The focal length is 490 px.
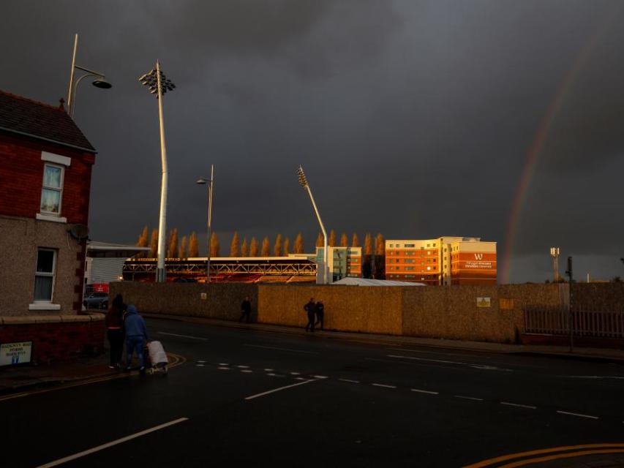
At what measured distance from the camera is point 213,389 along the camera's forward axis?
10834 mm

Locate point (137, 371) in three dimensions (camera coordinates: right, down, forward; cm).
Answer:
(-482, 378, 1346)

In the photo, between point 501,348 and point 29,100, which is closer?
point 29,100

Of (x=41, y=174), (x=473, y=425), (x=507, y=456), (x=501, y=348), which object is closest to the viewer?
(x=507, y=456)

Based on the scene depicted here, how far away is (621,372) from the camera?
15.6 metres

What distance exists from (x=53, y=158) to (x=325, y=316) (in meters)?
18.8

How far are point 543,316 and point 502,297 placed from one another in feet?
6.56

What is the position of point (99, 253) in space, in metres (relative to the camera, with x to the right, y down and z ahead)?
(-25.76, 2.35, 58.96)

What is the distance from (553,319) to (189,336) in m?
16.8

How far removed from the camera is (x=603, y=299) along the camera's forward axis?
21.8 metres

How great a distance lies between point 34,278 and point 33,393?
5.87 m

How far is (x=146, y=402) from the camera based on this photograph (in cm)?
947

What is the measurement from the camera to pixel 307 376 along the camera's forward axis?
1285 cm

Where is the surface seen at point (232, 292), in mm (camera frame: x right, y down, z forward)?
(-5645, 4154, 35044)

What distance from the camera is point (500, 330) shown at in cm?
2437

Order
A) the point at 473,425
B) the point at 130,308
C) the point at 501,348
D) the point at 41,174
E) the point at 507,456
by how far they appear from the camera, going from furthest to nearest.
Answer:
the point at 501,348, the point at 41,174, the point at 130,308, the point at 473,425, the point at 507,456

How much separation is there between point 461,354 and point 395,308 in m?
7.89

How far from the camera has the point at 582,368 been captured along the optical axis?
1624 cm

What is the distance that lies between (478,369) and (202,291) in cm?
2539

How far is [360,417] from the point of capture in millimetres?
8542

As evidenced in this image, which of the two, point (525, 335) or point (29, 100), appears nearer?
point (29, 100)

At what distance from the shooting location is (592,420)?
28.4ft

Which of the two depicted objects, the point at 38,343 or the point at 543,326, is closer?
the point at 38,343
